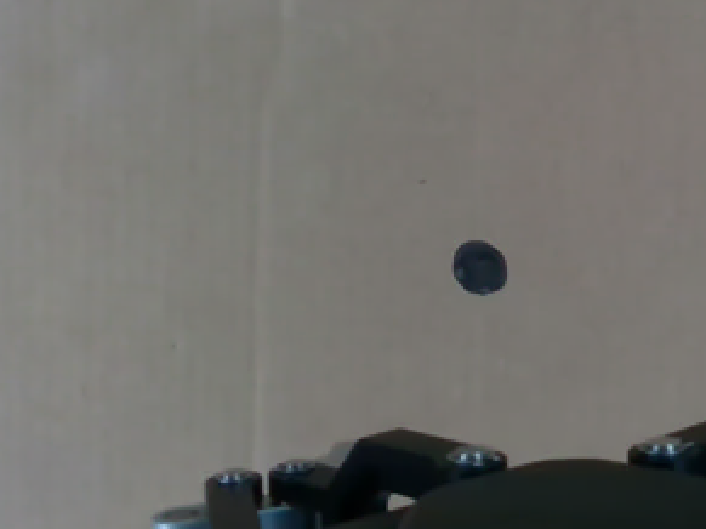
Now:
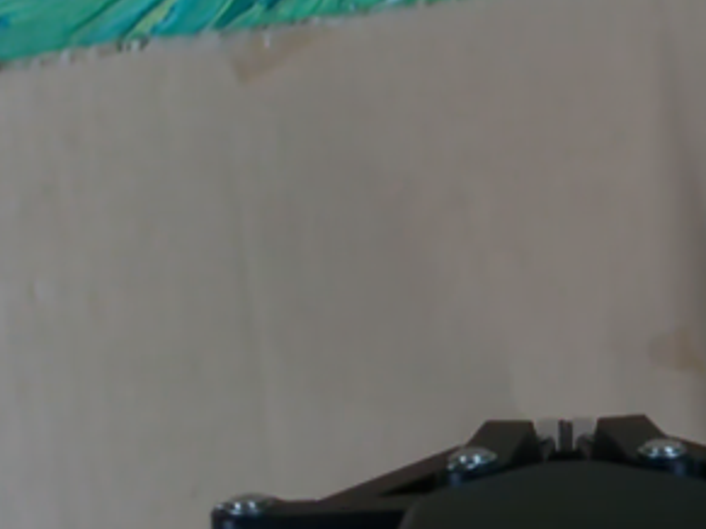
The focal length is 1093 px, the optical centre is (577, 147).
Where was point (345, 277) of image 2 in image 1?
[541, 58]
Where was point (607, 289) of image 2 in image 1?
out of view
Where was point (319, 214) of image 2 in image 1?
[529, 12]
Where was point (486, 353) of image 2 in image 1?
[629, 124]
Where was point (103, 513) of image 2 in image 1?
[356, 188]
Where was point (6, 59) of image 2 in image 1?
out of view
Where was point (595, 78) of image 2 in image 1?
out of view
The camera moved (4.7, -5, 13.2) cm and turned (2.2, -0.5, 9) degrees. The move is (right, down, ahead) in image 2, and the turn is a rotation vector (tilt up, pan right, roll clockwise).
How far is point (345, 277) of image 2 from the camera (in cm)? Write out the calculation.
In image 1: (541, 58)
Lens distortion: small
Without the rotation = (541, 58) rotated by (-2.2, 0.5, -9) degrees = (540, 106)
Disparity in x = 540 − 345 = 195 px
Pixels from centre = 540 − 577 = -37 px
Depth = (focal length × move right − pixels from centre × move ahead) ÷ disparity = (1093 × 4.7 − (-37) × 13.2) ÷ 195 = (5137.1 − (-488.4)) ÷ 195 = 5625.5 ÷ 195 = 28.8 cm
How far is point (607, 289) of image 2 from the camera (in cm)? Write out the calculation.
In image 1: out of view, so can't triangulate
Depth ≈ 28.9 cm
